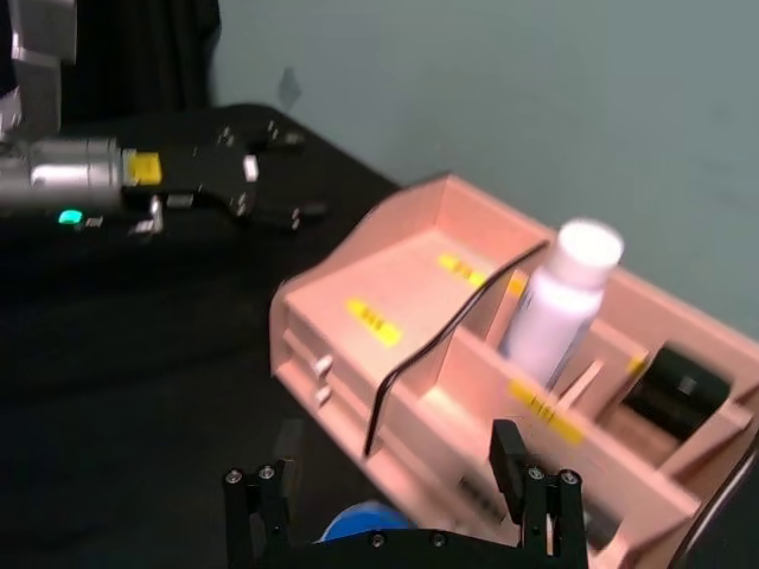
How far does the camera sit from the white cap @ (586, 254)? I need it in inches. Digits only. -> 9.7
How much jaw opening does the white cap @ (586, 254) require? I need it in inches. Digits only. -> 1.3
